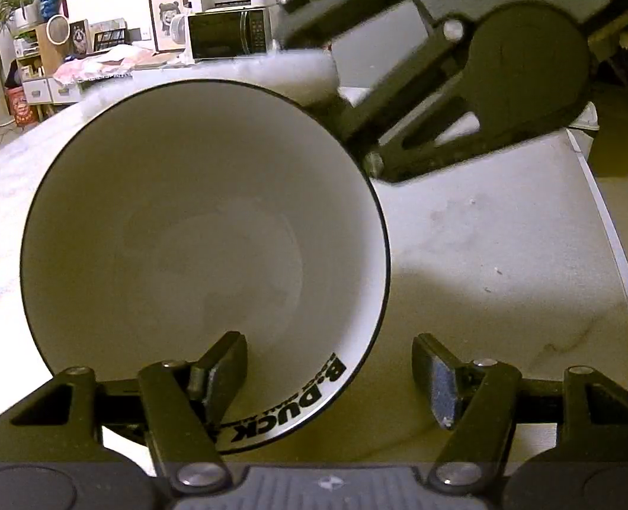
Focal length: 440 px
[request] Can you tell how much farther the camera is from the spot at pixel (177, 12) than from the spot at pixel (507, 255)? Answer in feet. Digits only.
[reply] 6.4
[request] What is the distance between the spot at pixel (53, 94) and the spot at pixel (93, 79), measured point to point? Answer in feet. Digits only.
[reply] 1.6
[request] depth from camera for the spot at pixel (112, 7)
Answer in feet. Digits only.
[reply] 7.6
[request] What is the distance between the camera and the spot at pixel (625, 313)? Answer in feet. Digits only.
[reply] 0.6
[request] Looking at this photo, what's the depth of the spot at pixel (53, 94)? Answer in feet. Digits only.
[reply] 8.4
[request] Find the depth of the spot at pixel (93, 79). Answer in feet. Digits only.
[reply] 7.7
